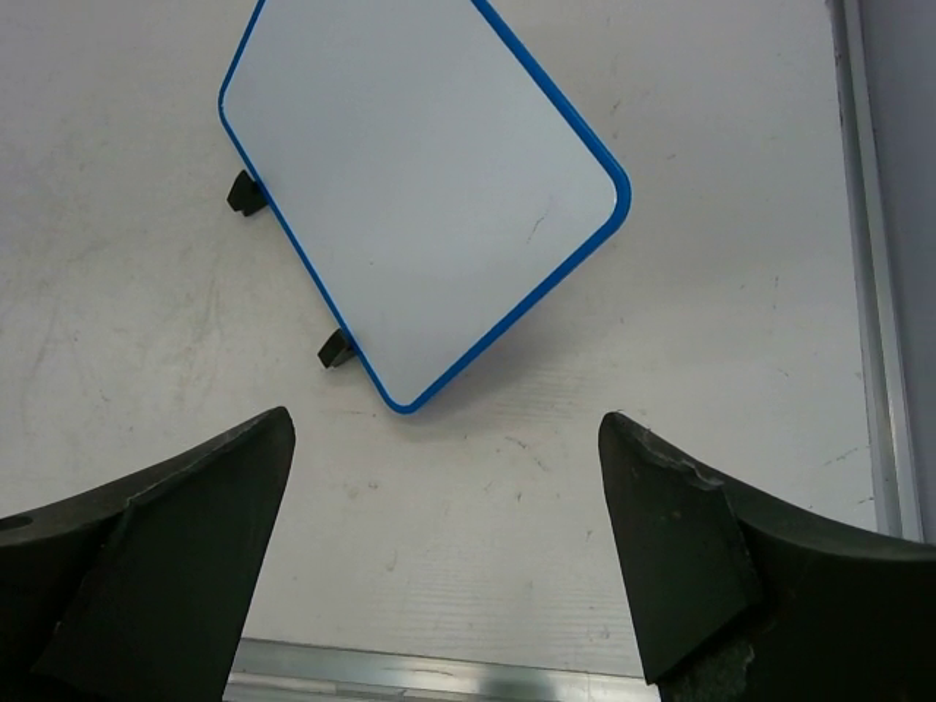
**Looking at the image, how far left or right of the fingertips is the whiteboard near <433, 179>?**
left 15 millimeters

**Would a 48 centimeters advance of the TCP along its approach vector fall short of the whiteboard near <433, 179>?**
no

